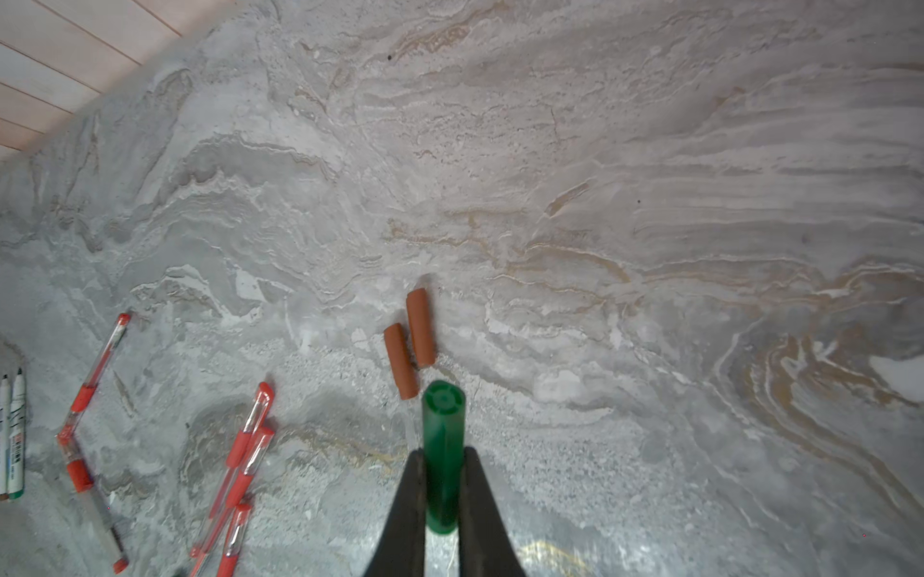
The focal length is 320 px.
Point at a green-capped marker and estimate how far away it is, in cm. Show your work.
Pixel: (444, 397)
Opposite edges: (443, 381), (443, 533)
Size in pixels = 533 - 381 = 152 px
Physical size ≈ 4.0 cm
Distance from the camera = focal length × physical size / size in pixels = 320 × 4.0 / 152 = 8.4 cm
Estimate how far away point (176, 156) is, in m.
0.29
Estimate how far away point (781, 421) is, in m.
0.14
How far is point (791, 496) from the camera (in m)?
0.14
